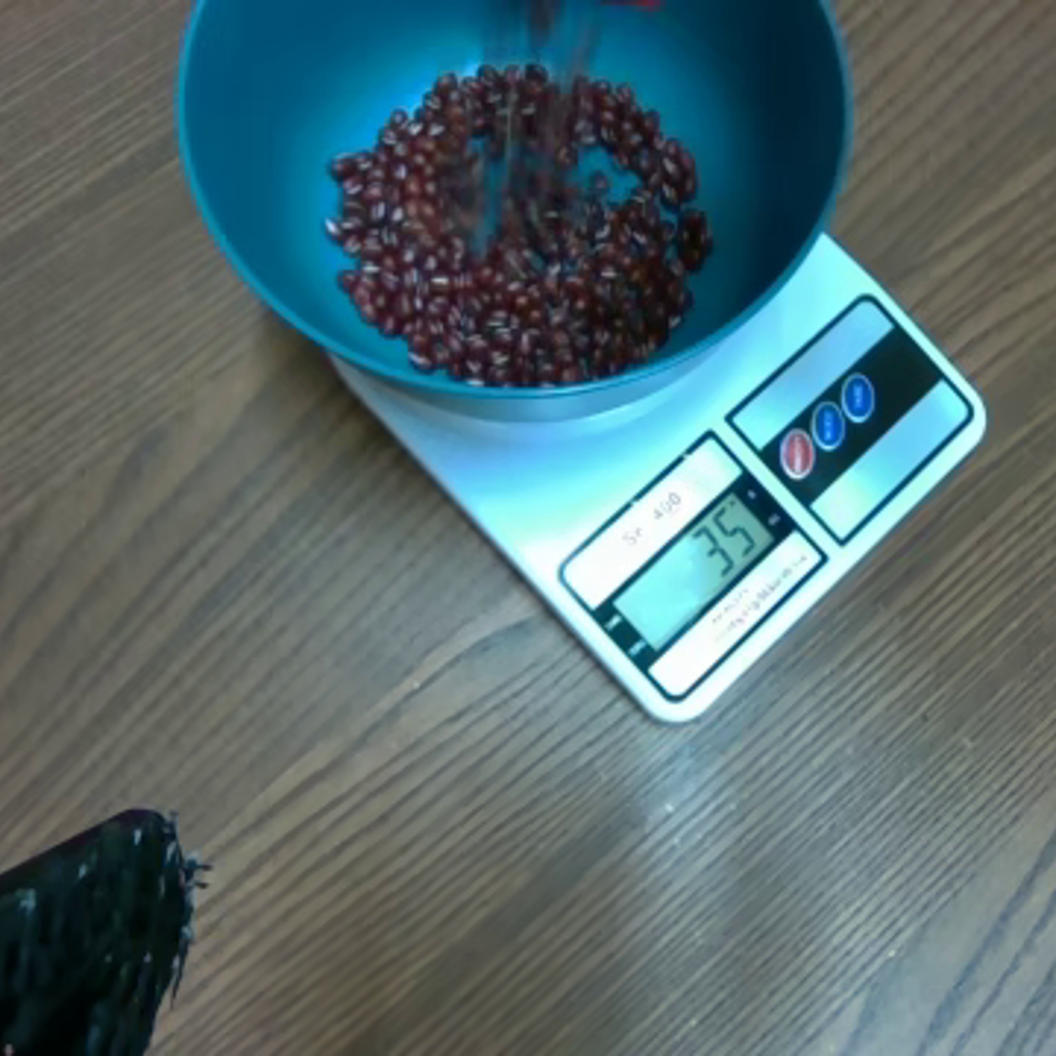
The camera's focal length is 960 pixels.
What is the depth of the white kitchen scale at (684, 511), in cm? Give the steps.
Physical size ≈ 15.1 cm
Edge pixels: (505, 553), (841, 246)
Size in the image = √((841 − 505)² + (553 − 246)²) = 455 px
Depth = focal length × physical size ÷ size in the image = 960 × 15.1 ÷ 455 = 31.9 cm
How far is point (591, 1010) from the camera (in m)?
0.279
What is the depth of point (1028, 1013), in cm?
28.8
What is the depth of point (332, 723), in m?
0.294
